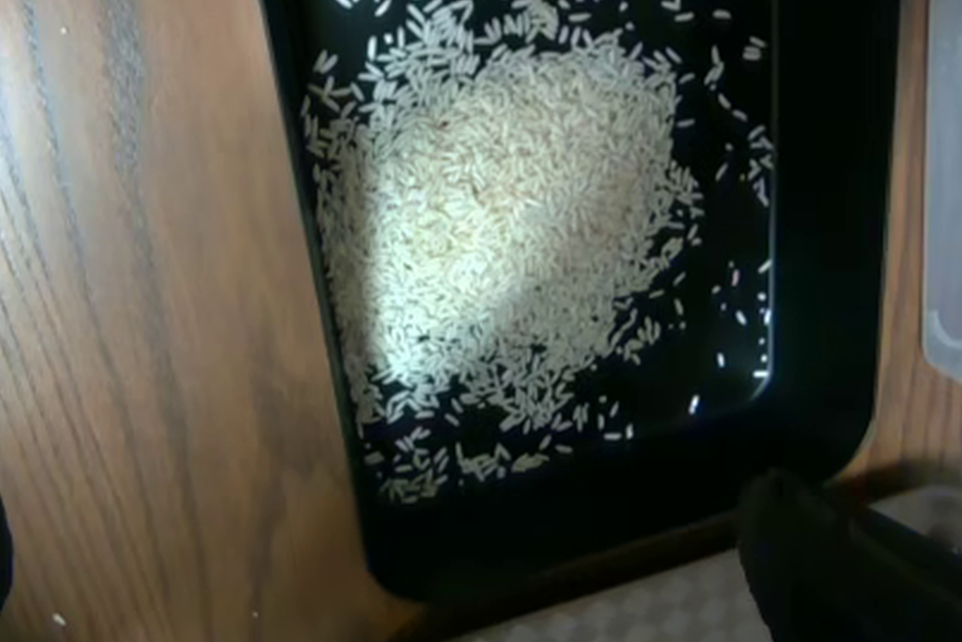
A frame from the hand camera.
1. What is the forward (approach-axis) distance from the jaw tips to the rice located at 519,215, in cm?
17
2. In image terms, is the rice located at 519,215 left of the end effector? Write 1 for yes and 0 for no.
0
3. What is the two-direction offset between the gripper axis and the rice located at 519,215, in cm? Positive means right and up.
5, -4
